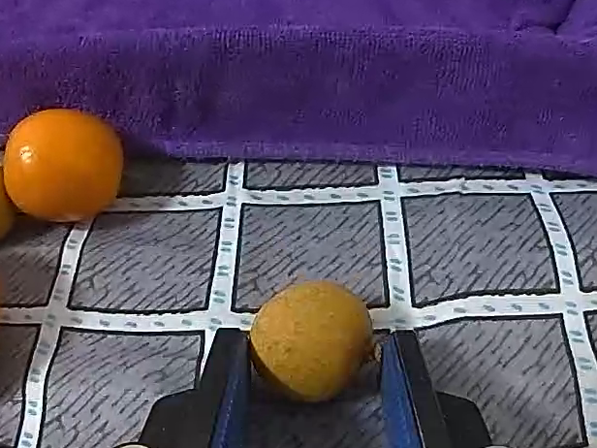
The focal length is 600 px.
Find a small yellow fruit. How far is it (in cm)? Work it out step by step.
Location: (312, 338)
Edges: (272, 387), (350, 291)
Apparent size = sqrt((350 - 272)^2 + (387 - 291)^2) = 124 px
Real size: about 2.5 cm
Depth = focal length * real size / apparent size = 600 * 2.5 / 124 = 12.1 cm
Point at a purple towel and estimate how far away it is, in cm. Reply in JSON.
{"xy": [245, 0], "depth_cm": 22.0}
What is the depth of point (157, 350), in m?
0.13
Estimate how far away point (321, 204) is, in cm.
16.0
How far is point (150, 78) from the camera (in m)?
0.15
